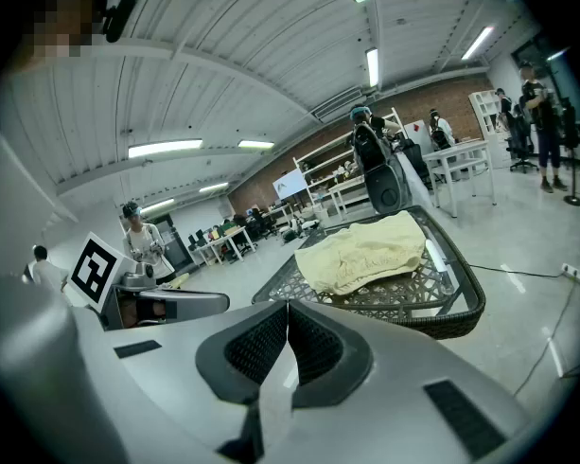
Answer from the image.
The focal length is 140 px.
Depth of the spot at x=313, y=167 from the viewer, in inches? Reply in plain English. Looking through the camera, the spot at x=313, y=167 is about 156.8 in away.
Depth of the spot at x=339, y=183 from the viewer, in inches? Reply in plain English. Looking through the camera, the spot at x=339, y=183 is about 129.6 in away.
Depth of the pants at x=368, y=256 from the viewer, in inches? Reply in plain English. Looking through the camera, the pants at x=368, y=256 is about 15.7 in away.
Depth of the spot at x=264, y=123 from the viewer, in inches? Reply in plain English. Looking through the camera, the spot at x=264, y=123 is about 114.5 in away.
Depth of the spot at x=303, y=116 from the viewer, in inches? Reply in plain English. Looking through the camera, the spot at x=303, y=116 is about 120.9 in away.
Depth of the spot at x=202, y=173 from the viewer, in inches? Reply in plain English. Looking through the camera, the spot at x=202, y=173 is about 155.0 in away.
